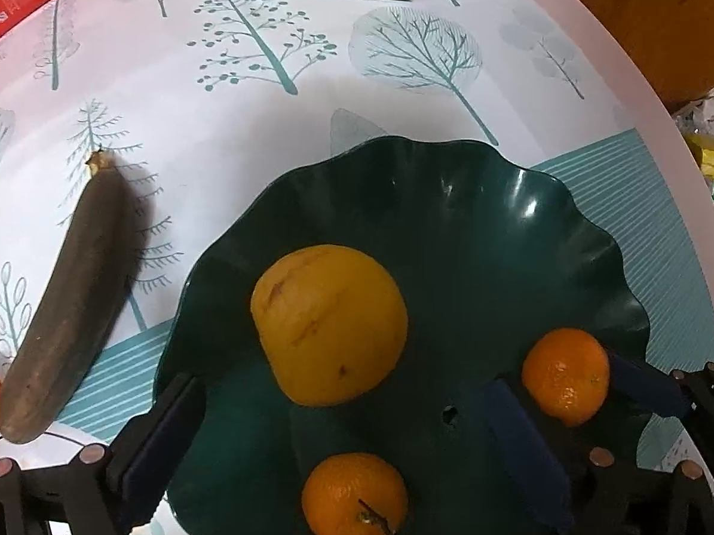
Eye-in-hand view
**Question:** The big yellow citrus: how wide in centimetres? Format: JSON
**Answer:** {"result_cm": 4.6}

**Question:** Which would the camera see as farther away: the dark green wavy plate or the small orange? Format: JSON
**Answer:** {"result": "dark green wavy plate"}

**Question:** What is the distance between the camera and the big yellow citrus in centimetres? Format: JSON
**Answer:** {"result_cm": 10.2}

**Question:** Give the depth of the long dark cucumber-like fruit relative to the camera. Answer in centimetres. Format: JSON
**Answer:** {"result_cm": 11.5}

